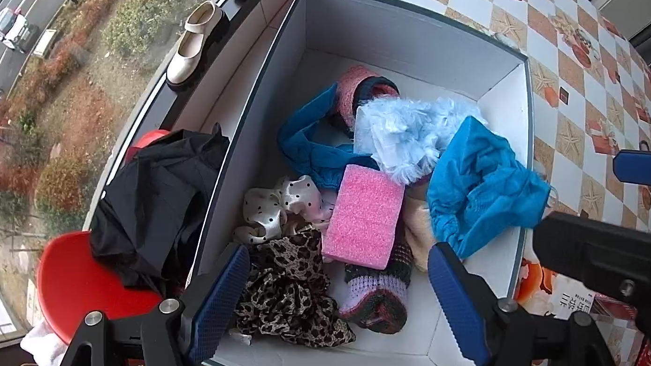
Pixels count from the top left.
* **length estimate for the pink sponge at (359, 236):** 68 mm
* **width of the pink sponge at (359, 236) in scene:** 45 mm
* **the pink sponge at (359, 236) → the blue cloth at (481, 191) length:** 86 mm
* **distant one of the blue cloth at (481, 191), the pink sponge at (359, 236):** the pink sponge
